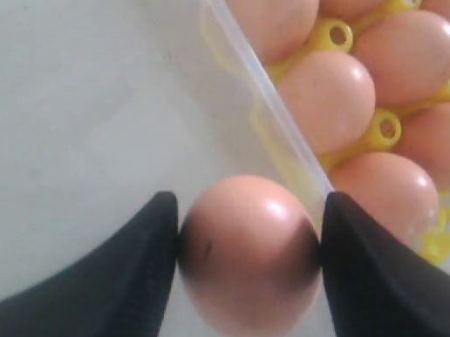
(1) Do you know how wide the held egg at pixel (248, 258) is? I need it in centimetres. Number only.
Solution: 3.8
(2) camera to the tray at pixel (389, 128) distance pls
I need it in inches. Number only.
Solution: 7.9
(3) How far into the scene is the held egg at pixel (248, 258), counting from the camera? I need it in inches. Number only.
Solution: 4.3
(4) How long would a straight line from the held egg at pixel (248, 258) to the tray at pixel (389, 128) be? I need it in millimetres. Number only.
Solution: 116
